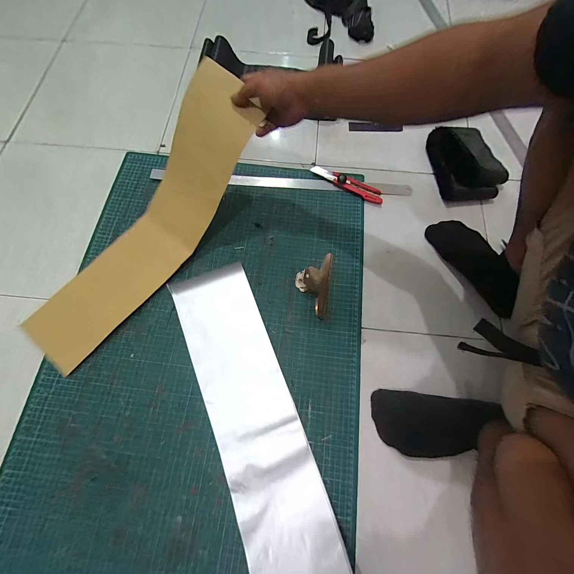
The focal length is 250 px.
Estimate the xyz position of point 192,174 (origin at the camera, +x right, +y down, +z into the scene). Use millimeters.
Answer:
(-179, -213, 474)

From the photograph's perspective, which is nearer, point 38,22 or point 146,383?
point 146,383

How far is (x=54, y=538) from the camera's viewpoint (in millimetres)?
391

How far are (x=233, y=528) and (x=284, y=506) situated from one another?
0.088 m

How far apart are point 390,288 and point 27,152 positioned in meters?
0.934

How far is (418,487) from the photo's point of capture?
1.375ft

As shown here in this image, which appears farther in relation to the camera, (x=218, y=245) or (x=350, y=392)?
(x=218, y=245)

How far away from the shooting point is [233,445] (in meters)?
0.429

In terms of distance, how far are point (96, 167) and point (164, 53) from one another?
419 millimetres

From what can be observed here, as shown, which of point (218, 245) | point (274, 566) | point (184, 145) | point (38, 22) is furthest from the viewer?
point (38, 22)

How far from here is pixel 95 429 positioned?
43.6 centimetres

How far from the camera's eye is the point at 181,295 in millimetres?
499

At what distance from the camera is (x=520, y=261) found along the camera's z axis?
16.60 inches

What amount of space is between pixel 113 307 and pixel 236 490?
399 millimetres

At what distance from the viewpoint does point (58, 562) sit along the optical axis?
382 mm

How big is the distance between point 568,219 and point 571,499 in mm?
282

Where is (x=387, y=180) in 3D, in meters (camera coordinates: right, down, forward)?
(0.247, -0.260, 0.613)

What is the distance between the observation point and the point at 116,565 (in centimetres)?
38.0

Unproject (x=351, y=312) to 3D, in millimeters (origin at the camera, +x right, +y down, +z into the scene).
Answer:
(133, 53, 513)

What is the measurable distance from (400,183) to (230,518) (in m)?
0.753

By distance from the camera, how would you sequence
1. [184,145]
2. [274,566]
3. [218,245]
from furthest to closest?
1. [218,245]
2. [184,145]
3. [274,566]

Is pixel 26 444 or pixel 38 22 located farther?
pixel 38 22

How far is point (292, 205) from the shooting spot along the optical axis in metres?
0.585
